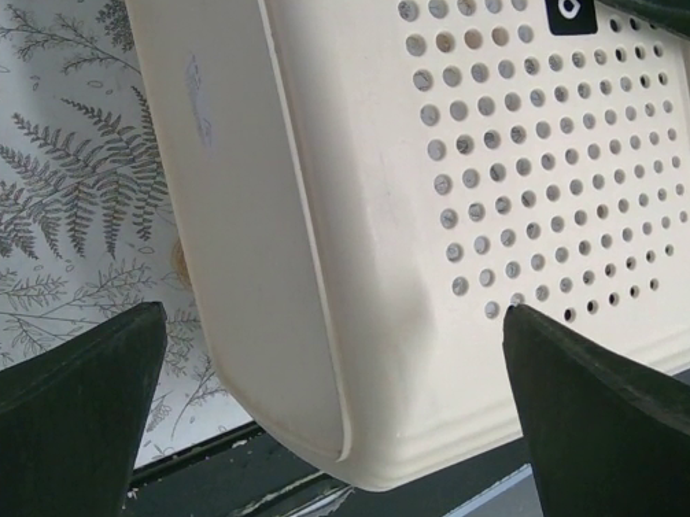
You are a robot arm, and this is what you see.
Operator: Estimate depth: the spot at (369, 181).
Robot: The depth is 16.1 centimetres.
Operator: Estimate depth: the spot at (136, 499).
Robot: The depth is 36.2 centimetres.
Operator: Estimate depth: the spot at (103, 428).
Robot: The depth is 11.3 centimetres.
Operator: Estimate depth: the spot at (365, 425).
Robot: The depth is 17.2 centimetres.
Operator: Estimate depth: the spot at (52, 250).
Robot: The depth is 34.9 centimetres.
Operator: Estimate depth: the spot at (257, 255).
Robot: The depth is 19.2 centimetres.
